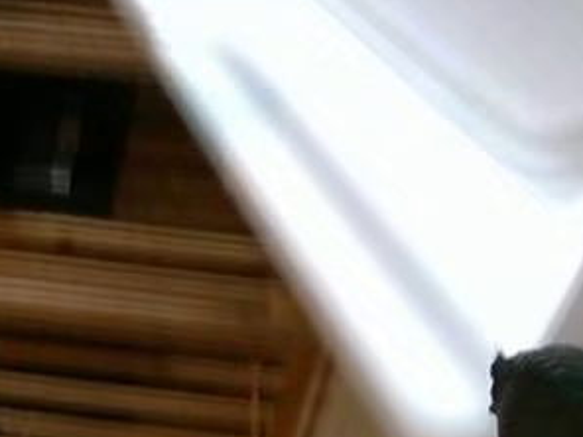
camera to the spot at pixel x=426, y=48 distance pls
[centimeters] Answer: 21.6 cm
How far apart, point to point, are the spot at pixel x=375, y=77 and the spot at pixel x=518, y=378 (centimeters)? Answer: 13.9 cm
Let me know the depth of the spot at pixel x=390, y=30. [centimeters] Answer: 23.4 cm
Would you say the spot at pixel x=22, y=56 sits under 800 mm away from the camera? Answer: yes
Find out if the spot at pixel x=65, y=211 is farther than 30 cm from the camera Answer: yes
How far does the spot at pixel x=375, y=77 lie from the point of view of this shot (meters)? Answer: 0.226 m
